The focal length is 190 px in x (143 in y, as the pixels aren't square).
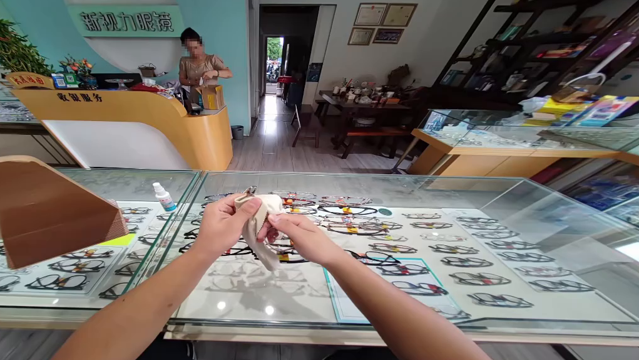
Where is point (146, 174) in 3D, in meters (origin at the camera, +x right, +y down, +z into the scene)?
(-0.889, -0.052, 0.813)

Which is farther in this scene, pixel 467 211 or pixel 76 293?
pixel 467 211

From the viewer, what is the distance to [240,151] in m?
2.678

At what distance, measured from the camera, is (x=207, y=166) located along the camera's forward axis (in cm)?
194.3

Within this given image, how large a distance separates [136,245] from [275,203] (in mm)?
614

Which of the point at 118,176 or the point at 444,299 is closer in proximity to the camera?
the point at 444,299

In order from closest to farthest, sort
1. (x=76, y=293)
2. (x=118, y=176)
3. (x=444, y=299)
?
1. (x=76, y=293)
2. (x=444, y=299)
3. (x=118, y=176)

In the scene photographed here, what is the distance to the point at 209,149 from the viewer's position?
1.846 m

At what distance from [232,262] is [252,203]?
0.437 metres

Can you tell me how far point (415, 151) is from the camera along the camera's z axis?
113.27 inches

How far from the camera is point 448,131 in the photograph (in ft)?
7.770

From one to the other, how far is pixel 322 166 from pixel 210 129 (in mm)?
1416

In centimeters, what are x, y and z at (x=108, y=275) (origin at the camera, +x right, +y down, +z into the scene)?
(-57.7, 35.4, 37.4)

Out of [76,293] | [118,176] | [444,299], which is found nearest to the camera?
[76,293]

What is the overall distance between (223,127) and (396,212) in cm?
177.5

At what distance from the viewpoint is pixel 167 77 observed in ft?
7.510

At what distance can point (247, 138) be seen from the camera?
122.16 inches

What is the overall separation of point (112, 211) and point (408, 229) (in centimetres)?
97.0

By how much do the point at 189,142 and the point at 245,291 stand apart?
71.80 inches

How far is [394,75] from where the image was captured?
14.624ft

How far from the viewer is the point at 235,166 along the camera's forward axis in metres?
2.212

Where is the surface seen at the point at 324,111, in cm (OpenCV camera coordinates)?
(4.5, -172.3, 407.8)
